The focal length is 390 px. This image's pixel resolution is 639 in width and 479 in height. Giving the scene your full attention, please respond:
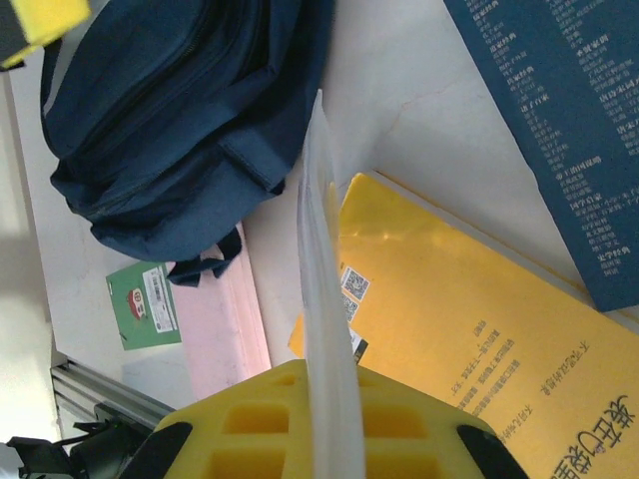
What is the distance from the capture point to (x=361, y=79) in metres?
0.23

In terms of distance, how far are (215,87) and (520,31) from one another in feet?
0.50

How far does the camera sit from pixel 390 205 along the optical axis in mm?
212

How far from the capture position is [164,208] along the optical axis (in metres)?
0.25

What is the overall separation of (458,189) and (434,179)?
14 mm

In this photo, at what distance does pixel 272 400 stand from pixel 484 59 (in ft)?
0.57

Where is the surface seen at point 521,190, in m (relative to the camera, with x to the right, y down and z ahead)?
(0.097, -0.023, 0.185)

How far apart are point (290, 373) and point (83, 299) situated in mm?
591

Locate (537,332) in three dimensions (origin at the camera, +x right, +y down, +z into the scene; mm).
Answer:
(99, 42, 175)

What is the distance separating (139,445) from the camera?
496 millimetres

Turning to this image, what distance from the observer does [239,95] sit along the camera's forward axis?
214 millimetres

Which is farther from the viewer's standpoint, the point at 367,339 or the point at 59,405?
the point at 59,405

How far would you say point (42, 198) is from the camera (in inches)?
24.33

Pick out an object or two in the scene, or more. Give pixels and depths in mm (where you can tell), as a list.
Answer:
- thin white sheet (321, 249)
- yellow book (479, 339): 193 mm

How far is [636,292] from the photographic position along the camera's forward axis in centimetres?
15.3

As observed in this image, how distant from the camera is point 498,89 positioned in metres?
0.17

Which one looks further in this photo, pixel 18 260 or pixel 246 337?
pixel 18 260

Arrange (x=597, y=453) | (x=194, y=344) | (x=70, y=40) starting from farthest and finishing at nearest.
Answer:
(x=194, y=344), (x=70, y=40), (x=597, y=453)
